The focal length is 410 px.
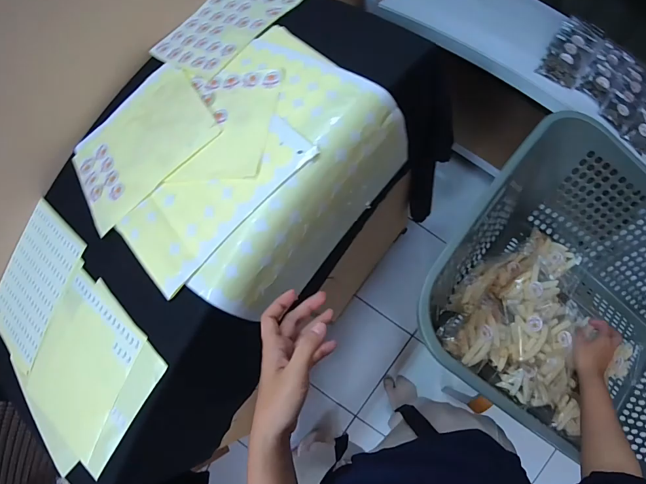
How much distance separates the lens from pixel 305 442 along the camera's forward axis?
1.050m

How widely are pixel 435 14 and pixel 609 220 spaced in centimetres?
60.4

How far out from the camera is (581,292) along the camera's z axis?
0.717 m

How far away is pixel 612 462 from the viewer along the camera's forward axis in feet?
0.897

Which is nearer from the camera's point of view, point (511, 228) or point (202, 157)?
point (202, 157)

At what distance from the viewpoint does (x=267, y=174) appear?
465 millimetres

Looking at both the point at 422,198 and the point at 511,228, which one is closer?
the point at 511,228

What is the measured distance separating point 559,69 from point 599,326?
585 millimetres

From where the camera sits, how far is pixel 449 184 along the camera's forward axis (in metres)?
1.212

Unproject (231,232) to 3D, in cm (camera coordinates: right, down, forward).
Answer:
(-10.4, -1.3, 45.3)

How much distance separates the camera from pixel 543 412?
0.638 metres

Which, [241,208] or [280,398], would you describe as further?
[241,208]

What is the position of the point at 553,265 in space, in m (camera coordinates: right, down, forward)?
(0.453, 0.033, 0.710)

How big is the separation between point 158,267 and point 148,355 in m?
0.103

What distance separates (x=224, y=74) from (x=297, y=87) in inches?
4.80

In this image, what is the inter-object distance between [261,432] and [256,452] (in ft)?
0.061

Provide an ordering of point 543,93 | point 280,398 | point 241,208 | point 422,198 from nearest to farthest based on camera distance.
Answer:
point 280,398 → point 241,208 → point 543,93 → point 422,198

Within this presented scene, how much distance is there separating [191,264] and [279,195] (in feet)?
0.420

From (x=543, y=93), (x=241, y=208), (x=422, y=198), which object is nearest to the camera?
(x=241, y=208)

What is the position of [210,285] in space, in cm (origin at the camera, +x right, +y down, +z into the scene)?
(-12.9, 4.5, 44.7)

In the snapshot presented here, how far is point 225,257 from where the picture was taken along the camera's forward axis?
454 millimetres

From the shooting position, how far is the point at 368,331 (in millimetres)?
1199

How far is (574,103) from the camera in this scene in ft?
2.348
